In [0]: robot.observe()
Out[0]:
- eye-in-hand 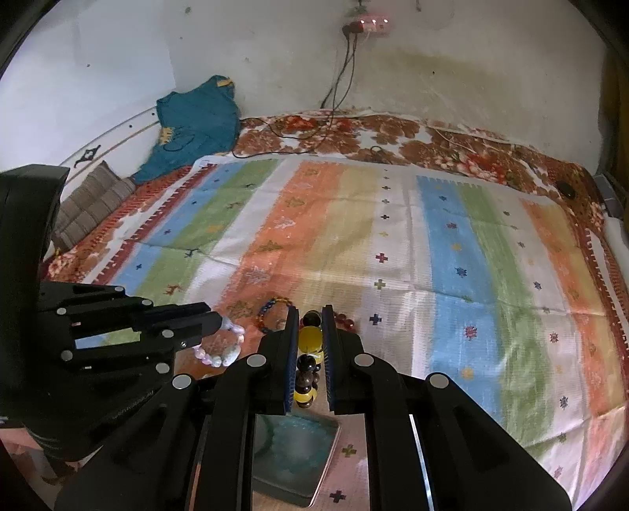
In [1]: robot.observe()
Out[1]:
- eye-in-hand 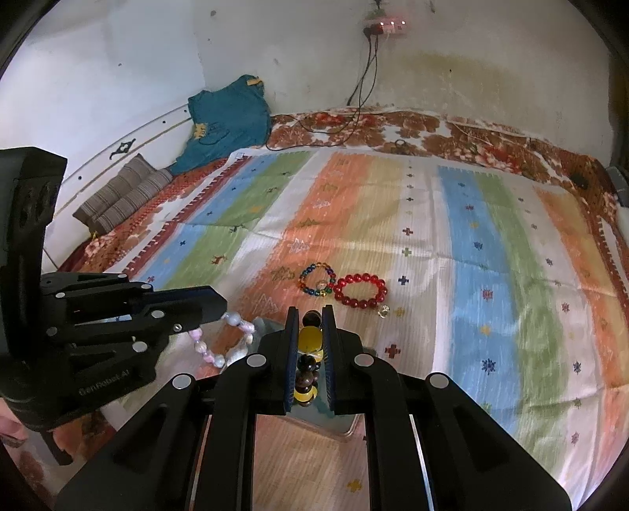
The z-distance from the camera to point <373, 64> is 71.1 centimetres.
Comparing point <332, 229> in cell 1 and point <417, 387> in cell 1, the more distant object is point <332, 229> in cell 1.
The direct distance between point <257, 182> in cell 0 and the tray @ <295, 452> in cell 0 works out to 57.0 centimetres.
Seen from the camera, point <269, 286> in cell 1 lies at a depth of 37.5 centimetres.
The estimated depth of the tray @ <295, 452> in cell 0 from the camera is 19.2 centimetres.
